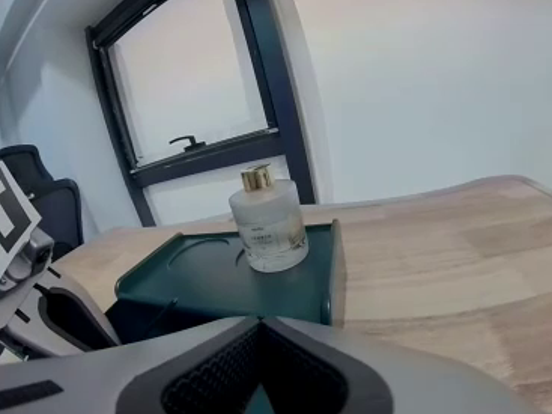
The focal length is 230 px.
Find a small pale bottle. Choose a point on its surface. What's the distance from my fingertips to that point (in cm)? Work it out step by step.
Where the fingertips would meet: pixel (252, 307), depth ≈ 10.7 cm
Small pale bottle: pixel (266, 213), depth ≈ 19.2 cm
Ahead = object depth - fingertip depth = 19.2 - 10.7 = 8.5 cm
Right of the fingertips ≈ 0.7 cm
Down from the fingertips ≈ -4.3 cm
Straight-line distance = √(ahead² + right² + down²) = √(8.5² + 0.7² + (-4.3)²) = 9.6 cm
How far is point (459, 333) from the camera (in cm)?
14.9
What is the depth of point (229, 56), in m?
0.773
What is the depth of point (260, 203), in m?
0.192
